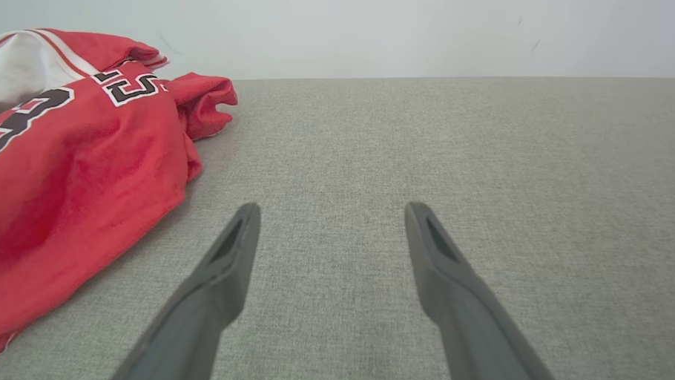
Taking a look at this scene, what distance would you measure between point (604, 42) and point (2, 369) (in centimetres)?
79.1

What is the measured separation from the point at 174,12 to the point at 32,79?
1.232 feet

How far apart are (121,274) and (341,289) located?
0.436 ft

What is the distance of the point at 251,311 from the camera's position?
188mm

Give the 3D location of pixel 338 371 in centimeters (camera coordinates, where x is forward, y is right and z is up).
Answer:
(16.5, 0.1, -8.6)

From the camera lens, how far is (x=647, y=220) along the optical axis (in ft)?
0.721

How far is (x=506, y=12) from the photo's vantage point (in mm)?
555

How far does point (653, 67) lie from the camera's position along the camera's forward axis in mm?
585

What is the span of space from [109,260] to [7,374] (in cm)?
7.3

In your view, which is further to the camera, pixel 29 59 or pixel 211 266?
pixel 29 59

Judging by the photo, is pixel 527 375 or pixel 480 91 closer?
pixel 527 375

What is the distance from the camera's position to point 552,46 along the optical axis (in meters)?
0.578

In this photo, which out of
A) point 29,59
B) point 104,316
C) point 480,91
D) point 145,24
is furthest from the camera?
point 145,24

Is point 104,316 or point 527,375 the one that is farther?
point 104,316

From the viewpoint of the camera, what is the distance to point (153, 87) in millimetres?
274

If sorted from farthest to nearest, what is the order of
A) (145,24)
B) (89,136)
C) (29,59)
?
(145,24) → (29,59) → (89,136)

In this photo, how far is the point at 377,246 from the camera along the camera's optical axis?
21.4cm

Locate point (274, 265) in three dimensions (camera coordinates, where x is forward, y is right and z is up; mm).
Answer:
(208, -37, -44)

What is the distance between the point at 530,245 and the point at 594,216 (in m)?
0.053

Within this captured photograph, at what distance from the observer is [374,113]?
0.346m

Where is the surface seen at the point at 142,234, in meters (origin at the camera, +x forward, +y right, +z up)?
(0.214, -0.119, -0.027)

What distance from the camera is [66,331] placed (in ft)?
0.604

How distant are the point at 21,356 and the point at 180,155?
145 millimetres
